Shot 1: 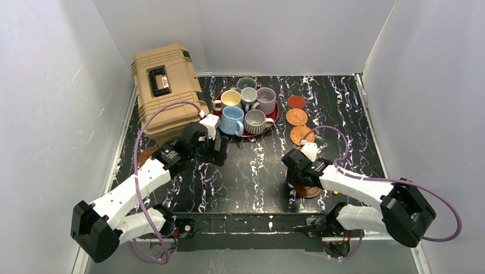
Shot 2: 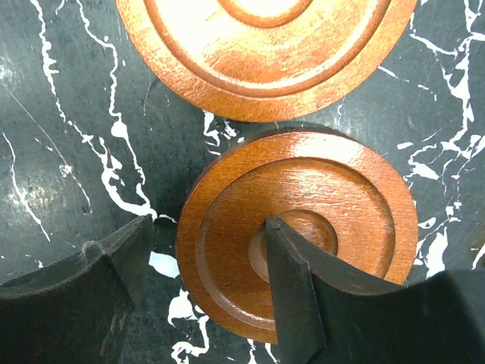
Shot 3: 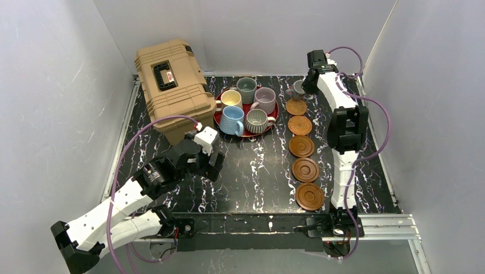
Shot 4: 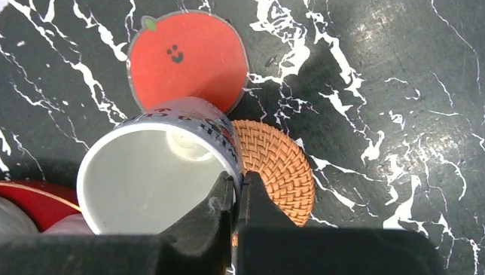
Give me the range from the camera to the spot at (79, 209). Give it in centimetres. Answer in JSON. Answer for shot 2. {"estimate_cm": 15.1}
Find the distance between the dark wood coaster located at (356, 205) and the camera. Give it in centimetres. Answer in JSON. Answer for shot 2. {"estimate_cm": 14.6}
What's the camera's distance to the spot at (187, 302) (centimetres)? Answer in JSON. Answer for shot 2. {"estimate_cm": 17.0}
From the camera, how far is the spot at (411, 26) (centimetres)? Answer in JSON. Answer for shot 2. {"estimate_cm": 13.3}
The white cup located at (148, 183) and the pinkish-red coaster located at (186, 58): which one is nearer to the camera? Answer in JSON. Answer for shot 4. {"estimate": "white cup"}
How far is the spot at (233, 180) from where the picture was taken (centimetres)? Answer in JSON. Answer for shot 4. {"estimate_cm": 12.8}
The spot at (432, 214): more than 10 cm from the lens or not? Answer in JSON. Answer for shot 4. {"estimate": true}
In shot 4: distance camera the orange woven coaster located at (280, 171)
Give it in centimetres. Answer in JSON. {"estimate_cm": 22.5}
